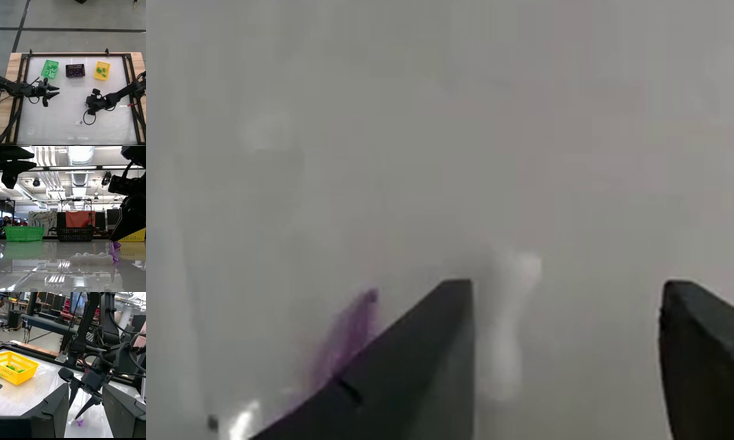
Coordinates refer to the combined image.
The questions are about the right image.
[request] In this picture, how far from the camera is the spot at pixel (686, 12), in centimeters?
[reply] 15.0 cm
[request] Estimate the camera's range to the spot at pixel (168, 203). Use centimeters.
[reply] 12.9 cm
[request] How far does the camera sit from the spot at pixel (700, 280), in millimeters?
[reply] 132 mm
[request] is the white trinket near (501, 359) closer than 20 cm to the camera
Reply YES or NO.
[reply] YES
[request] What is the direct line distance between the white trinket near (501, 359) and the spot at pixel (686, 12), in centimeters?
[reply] 8.1 cm
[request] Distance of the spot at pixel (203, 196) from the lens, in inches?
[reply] 5.1 in
